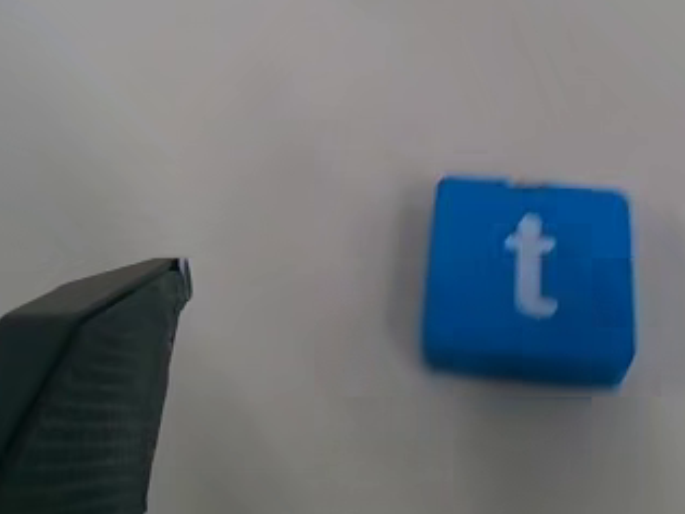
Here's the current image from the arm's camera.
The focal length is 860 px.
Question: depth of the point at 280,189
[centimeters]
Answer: The camera is 15.3 cm from the point at 280,189.

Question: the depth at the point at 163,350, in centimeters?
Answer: It's roughly 9.9 cm from the lens.

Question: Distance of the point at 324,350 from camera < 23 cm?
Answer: Yes.

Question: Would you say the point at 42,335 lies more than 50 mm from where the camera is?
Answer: Yes.

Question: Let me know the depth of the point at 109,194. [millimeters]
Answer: I'd estimate 157 mm.

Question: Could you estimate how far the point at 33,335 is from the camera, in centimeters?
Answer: 7.6 cm from the camera.

